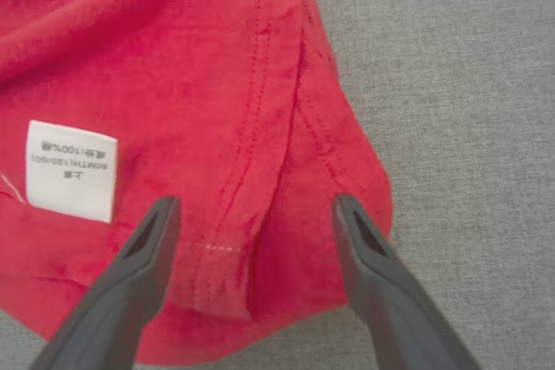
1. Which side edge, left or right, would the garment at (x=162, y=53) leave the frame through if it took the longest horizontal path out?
right
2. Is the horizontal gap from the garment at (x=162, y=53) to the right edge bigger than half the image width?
yes
